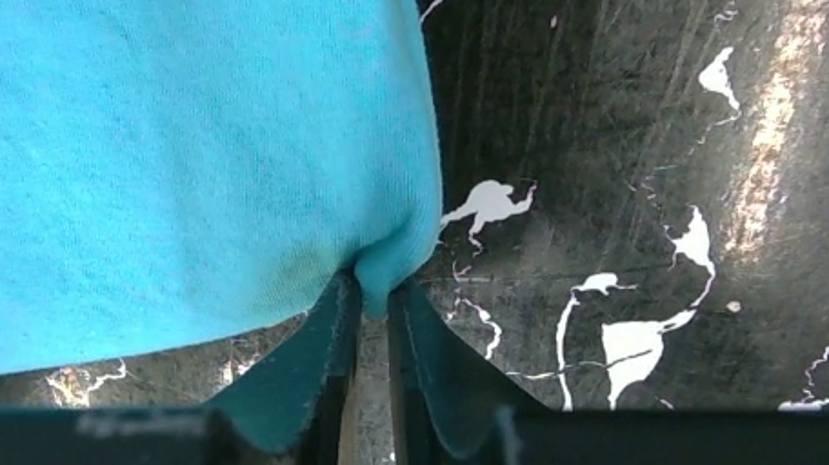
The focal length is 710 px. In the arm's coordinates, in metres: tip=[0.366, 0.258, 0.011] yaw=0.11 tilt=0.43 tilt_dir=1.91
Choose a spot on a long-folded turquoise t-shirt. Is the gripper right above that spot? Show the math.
Long-folded turquoise t-shirt: pixel (113, 89)
Where the gripper would land: (373, 289)
Gap right in the picture ≈ -0.044 m
Gap up in the picture ≈ 0.046 m
Picture right, in the arm's axes = (cos(yaw), sin(yaw)) = (cos(0.11), sin(0.11)) = (0.994, 0.110)
Picture up, in the arm's axes = (-sin(yaw), cos(yaw)) = (-0.110, 0.994)
Move = gap right · picture right + gap up · picture up = -0.044 · (0.994, 0.110) + 0.046 · (-0.110, 0.994) = (-0.049, 0.041) m
New position = tip + move = (0.366, 0.258) + (-0.049, 0.041) = (0.317, 0.299) m
Length of the move = √((-0.049)² + 0.041²) = 0.064 m
Lined up (within 0.02 m)? 0.064 ≥ 0.02, so no
